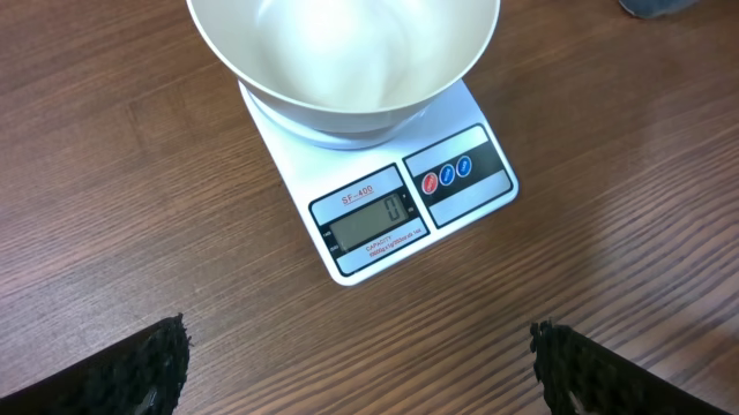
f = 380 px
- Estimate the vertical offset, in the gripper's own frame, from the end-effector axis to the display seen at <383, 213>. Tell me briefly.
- The gripper should go 44 mm down.
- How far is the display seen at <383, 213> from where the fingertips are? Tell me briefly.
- Roughly 164 mm.
